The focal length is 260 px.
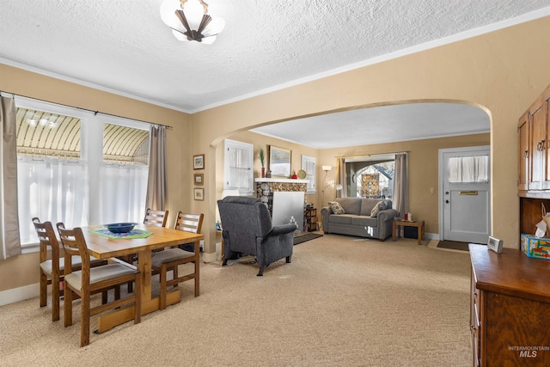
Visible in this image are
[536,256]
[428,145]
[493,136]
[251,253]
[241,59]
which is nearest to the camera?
[536,256]

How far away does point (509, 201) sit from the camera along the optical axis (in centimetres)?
201

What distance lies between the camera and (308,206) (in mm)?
7246

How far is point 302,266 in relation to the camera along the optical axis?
407 cm

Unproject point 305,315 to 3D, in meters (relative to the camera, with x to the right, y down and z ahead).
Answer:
(0.29, 1.26, 2.50)

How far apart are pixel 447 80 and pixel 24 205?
451 cm

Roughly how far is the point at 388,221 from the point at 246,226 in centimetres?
393

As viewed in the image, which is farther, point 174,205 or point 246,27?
point 174,205

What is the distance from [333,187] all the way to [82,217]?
6541 mm

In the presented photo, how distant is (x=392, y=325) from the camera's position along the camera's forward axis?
2.31 m

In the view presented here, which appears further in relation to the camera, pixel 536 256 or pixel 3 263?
pixel 3 263

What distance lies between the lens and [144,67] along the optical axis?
2904 millimetres

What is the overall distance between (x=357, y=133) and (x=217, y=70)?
408 cm

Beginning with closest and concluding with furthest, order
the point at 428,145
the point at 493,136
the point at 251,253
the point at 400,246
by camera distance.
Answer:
the point at 493,136 → the point at 251,253 → the point at 400,246 → the point at 428,145

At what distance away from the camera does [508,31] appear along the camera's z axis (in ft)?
6.76

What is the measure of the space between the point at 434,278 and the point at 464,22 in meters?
3.02

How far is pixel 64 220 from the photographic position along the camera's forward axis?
3170mm

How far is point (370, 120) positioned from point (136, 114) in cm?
410

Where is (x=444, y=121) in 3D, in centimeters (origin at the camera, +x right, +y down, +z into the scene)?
(331, -121, 507)

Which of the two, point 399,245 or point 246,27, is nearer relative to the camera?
point 246,27

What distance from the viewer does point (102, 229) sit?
2.99 m

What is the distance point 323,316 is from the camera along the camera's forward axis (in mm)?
2461

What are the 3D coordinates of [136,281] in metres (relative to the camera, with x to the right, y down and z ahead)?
(-1.24, 0.88, 2.33)
